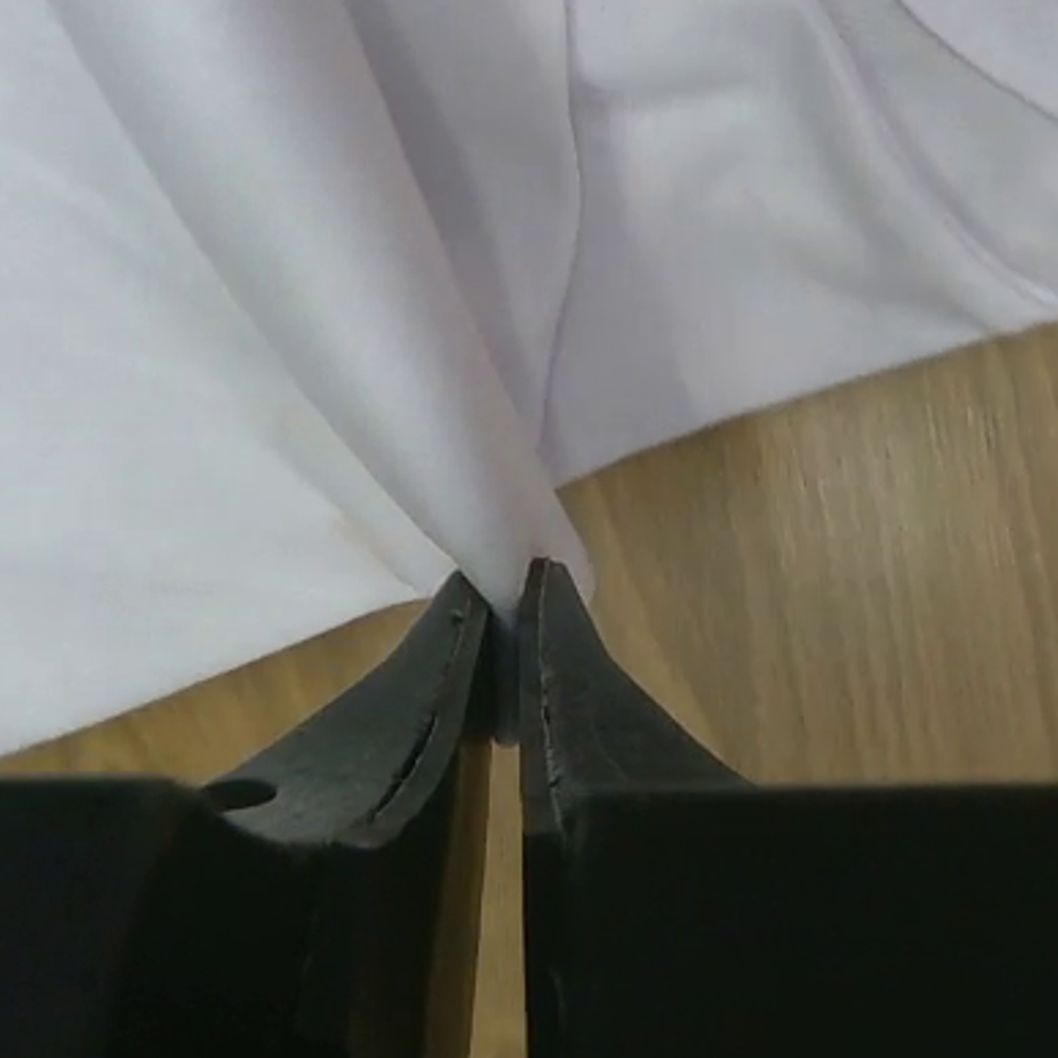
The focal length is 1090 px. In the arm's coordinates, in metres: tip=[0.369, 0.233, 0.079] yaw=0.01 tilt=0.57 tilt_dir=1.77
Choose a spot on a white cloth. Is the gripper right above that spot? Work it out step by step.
White cloth: at (206, 190)
Going straight down, the gripper lands at: (530, 537)
Error right in the image: about -0.049 m
Error up in the image: about 0.052 m
Image right, in the arm's axes = (cos(yaw), sin(yaw)) = (cos(0.01), sin(0.01)) = (1.000, 0.010)
Image up, in the arm's axes = (-sin(yaw), cos(yaw)) = (-0.010, 1.000)
Move = error right * image right + error up * image up = -0.049 * (1.000, 0.010) + 0.052 * (-0.010, 1.000) = (-0.050, 0.052) m
New position = tip + move = (0.369, 0.233) + (-0.050, 0.052) = (0.319, 0.285) m
Distance to move = sqrt((-0.050)^2 + 0.052^2) = 0.072 m
Lined up (within 0.02 m)? 0.072 >= 0.02, so no
